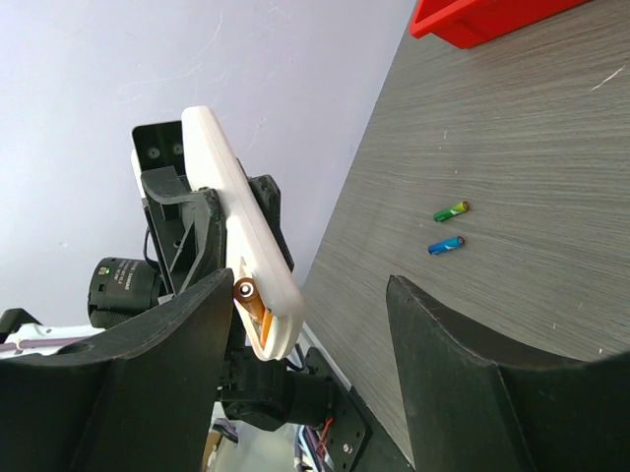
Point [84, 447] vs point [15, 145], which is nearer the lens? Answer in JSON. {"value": "point [84, 447]"}
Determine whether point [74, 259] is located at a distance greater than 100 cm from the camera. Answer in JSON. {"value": false}
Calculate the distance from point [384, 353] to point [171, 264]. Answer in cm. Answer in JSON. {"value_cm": 29.5}
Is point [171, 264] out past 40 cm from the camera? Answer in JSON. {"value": false}
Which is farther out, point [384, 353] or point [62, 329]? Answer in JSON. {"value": "point [384, 353]"}
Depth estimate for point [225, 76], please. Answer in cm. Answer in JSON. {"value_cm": 66.3}
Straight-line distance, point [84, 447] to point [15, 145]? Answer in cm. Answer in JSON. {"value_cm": 70.0}
